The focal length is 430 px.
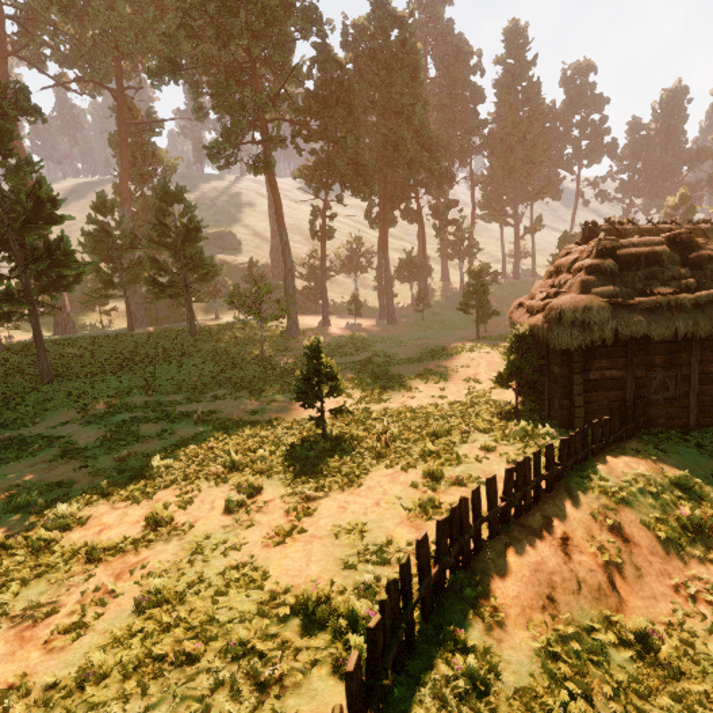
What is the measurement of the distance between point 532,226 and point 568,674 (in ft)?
204

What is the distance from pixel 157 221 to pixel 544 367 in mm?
28315

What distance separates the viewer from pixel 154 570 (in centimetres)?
829

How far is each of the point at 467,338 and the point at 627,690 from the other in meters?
32.4

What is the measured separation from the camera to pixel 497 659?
18.5 feet

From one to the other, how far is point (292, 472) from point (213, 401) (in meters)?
11.1

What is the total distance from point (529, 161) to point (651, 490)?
5881 cm

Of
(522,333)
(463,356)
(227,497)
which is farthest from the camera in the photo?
(463,356)

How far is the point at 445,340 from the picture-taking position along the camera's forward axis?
3769 centimetres

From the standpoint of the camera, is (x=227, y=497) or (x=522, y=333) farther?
(x=522, y=333)

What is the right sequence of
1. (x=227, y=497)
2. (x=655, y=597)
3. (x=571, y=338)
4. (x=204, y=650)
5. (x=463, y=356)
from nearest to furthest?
(x=204, y=650) → (x=655, y=597) → (x=227, y=497) → (x=571, y=338) → (x=463, y=356)

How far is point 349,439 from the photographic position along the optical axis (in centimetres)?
1462

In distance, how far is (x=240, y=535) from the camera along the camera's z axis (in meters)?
9.24

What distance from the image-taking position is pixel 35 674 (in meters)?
6.01

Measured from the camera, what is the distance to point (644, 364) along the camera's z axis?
13771 mm

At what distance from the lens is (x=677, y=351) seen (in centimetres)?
1365

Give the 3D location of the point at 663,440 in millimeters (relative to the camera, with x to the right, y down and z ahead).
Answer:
(9357, 2571, 12762)

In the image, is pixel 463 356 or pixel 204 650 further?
pixel 463 356

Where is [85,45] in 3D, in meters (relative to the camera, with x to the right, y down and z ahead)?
(-26.23, -30.17, 44.01)

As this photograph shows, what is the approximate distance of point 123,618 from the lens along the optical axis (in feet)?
22.8

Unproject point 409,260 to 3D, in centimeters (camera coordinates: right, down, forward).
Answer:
(681, -1212, 5528)

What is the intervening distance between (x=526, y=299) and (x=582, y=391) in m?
5.97
